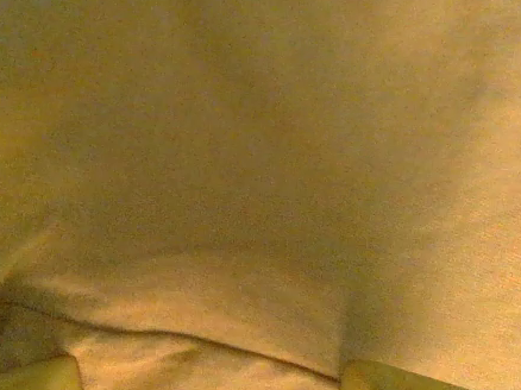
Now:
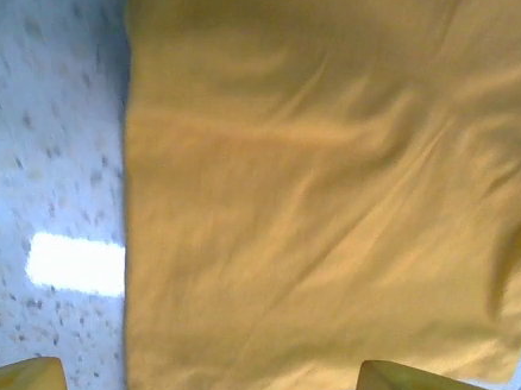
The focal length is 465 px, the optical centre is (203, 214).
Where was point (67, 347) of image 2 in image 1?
out of view
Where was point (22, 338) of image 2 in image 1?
out of view
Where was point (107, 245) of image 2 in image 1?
out of view
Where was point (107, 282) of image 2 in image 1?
out of view
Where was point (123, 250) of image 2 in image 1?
out of view
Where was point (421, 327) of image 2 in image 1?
out of view
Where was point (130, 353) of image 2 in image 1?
out of view
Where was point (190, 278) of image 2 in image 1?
out of view
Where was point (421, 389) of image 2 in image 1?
on the gripper
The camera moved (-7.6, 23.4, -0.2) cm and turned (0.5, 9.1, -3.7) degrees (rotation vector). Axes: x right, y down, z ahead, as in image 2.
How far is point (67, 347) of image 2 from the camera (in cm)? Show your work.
Same point in image 1: out of view, so can't triangulate
Depth by eye ≈ 17.6 cm
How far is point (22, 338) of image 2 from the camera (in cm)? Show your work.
Same point in image 1: out of view, so can't triangulate
Depth by eye ≈ 17.0 cm
